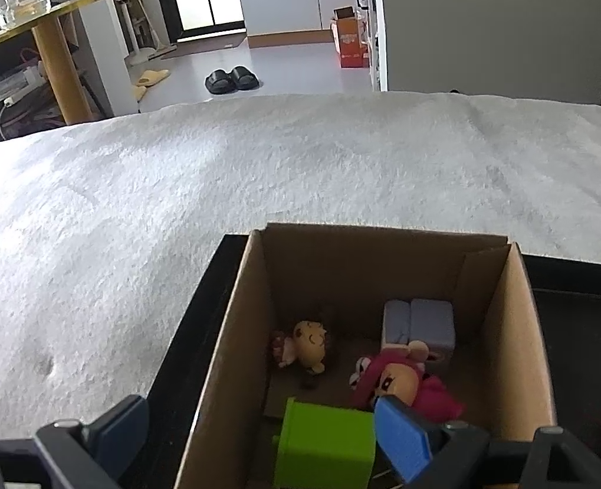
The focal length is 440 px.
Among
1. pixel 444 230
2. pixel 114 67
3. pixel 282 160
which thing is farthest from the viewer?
pixel 114 67

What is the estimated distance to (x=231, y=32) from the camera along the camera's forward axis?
305.3 cm

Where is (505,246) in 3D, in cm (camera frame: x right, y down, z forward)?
(11.8, -0.1, 23.4)

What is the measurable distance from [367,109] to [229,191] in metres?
0.28

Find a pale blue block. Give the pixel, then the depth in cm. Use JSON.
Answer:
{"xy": [419, 326], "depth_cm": 25.3}

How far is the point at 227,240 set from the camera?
1.196 ft

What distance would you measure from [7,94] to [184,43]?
6.964ft

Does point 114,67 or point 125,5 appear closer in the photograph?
point 114,67

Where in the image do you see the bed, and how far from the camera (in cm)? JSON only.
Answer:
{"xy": [32, 234], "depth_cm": 48.8}

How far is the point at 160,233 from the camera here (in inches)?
17.33

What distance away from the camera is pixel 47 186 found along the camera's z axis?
0.59 m

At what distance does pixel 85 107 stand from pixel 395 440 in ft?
3.85

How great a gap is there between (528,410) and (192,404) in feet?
0.69

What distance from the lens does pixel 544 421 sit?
15.9cm

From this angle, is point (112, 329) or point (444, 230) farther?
point (444, 230)

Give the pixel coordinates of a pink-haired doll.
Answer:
[403, 384]

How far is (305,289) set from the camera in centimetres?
28.1

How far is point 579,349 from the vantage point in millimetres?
280

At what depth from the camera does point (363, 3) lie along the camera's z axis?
5.436 ft

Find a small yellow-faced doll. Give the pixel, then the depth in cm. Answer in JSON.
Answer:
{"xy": [307, 346], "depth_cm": 26.6}

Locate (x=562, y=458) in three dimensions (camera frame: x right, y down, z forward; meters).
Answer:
(0.062, 0.046, 0.079)

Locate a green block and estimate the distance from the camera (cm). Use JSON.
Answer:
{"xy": [325, 449], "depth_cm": 20.0}
